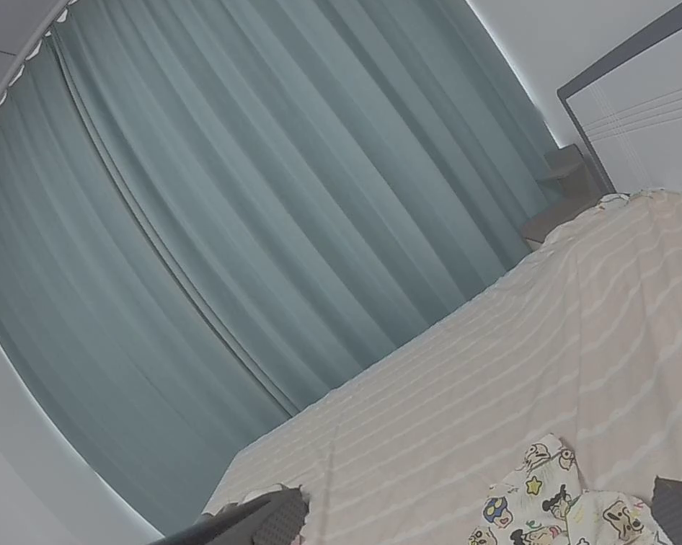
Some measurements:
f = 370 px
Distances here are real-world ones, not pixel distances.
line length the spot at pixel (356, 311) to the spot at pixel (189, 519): 1.9 meters.
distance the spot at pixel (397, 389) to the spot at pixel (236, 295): 1.0 meters.
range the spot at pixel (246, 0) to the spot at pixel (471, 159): 1.2 meters.
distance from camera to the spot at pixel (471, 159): 1.5 meters.
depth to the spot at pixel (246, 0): 1.5 meters.
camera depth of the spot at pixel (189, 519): 2.2 meters.
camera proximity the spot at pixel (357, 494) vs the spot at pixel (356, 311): The spot at pixel (357, 494).
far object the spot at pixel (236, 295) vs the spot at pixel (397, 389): The spot at pixel (236, 295).
